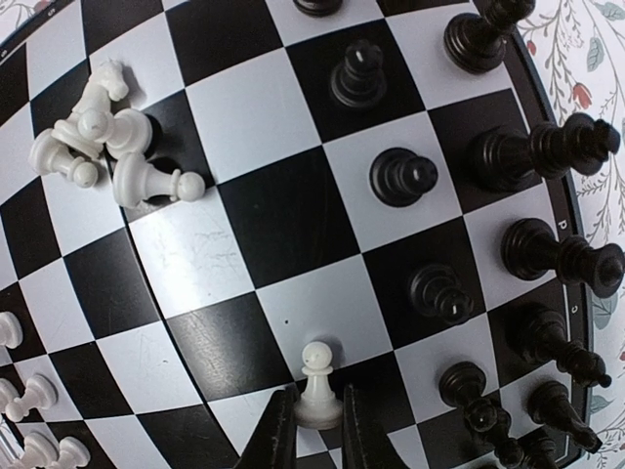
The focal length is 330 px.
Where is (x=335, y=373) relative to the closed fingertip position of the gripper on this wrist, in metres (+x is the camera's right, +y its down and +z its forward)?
(0.005, -0.010, 0.001)

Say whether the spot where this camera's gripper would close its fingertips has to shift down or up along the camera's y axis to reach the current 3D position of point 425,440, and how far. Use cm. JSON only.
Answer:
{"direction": "down", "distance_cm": 2.1}

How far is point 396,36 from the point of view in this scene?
3.32 inches

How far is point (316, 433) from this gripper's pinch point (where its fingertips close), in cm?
1.5

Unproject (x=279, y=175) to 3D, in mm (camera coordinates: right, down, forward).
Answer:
(-9, -15, 89)

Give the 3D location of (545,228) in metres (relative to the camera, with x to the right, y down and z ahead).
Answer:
(0.067, -0.001, 0.081)

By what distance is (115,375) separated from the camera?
9.7 centimetres

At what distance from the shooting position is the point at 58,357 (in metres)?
0.10

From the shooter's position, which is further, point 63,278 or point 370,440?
point 63,278

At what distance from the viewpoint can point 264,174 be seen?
0.293 ft

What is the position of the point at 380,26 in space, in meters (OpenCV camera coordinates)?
(0.020, -0.060, 0.084)

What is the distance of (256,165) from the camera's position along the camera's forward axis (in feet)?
0.29

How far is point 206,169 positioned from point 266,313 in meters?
0.04

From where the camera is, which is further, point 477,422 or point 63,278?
point 63,278

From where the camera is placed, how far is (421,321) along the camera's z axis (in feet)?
0.30

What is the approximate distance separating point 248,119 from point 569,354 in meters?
0.11

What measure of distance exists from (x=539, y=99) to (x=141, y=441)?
18.8 centimetres

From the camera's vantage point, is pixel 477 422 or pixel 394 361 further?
pixel 394 361

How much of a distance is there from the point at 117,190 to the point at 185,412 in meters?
0.08

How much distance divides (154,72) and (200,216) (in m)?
0.05

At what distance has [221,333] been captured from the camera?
0.09 meters

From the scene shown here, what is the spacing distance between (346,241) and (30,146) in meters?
0.12

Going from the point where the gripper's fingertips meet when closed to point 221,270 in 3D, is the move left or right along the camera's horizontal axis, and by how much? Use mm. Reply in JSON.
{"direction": "left", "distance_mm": 28}

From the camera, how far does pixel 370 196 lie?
0.09m

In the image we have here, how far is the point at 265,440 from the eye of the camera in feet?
0.21
